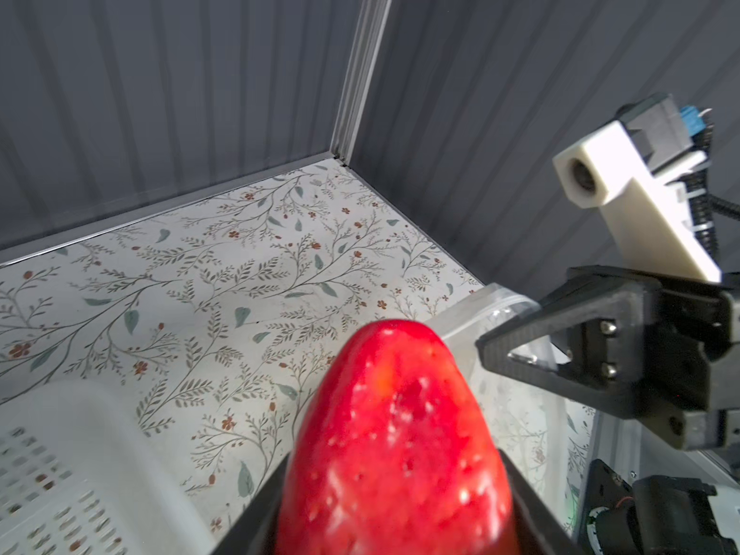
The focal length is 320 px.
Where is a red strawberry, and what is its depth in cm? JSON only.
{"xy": [397, 495], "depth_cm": 6.4}
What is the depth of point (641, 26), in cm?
40.9
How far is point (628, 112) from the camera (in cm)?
14.8
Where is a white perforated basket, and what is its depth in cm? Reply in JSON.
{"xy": [55, 490], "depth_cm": 27.7}
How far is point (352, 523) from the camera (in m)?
0.06
